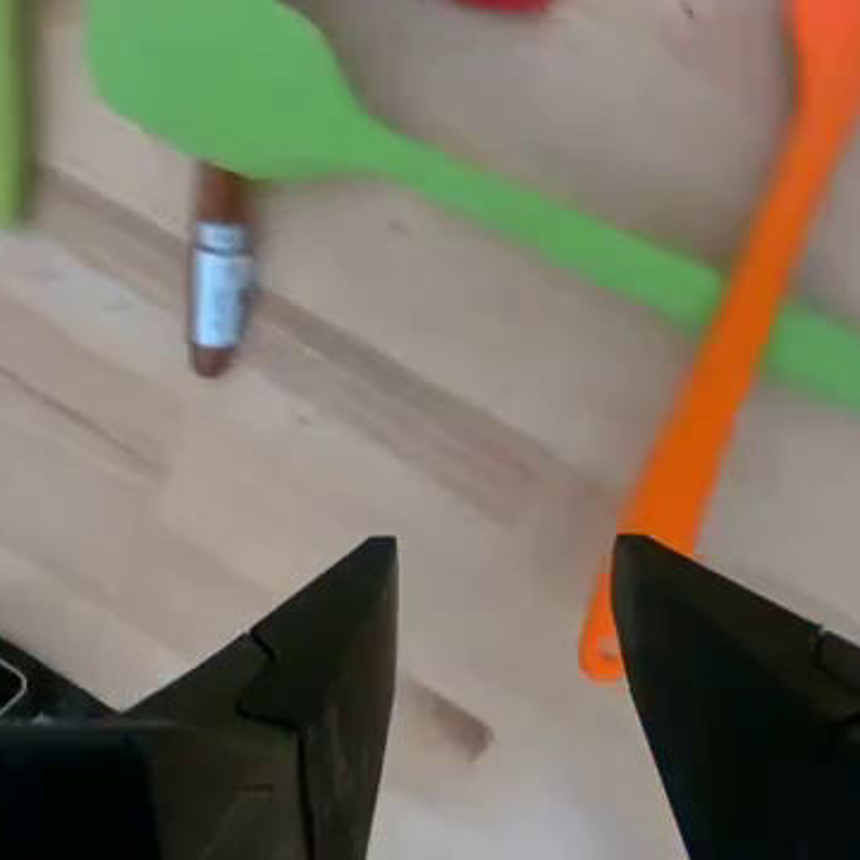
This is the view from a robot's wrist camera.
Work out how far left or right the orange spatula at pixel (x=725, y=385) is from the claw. 5.3 cm right
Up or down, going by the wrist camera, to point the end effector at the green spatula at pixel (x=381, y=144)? up
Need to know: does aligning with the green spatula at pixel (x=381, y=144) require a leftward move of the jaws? yes
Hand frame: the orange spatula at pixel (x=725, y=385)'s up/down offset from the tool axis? 0.7 cm up
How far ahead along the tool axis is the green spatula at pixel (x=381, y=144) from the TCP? 8.5 cm
